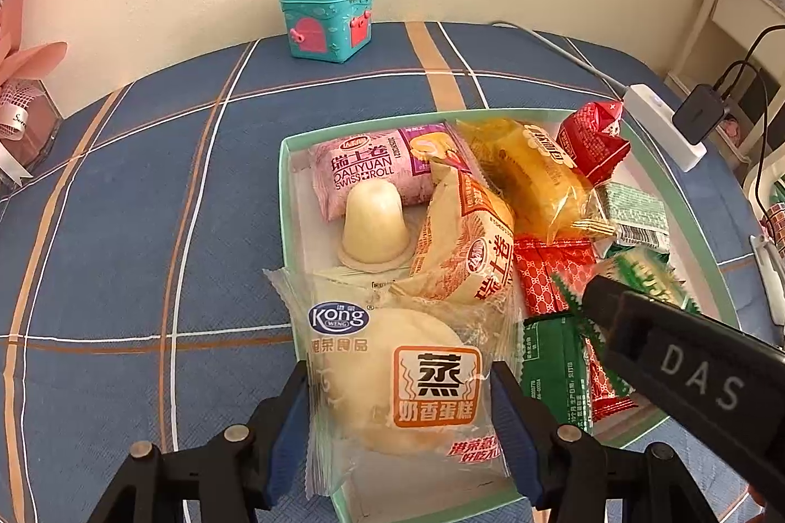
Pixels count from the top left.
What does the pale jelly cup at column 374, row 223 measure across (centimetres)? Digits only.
3.6
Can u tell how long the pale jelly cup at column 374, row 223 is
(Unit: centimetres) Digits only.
5.0
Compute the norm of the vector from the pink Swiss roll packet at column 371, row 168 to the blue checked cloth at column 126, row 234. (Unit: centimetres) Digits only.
20.7
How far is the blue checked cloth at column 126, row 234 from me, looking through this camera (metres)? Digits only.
0.205
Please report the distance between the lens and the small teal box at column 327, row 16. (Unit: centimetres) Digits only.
24.3
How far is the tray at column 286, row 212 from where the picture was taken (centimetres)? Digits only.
18.4
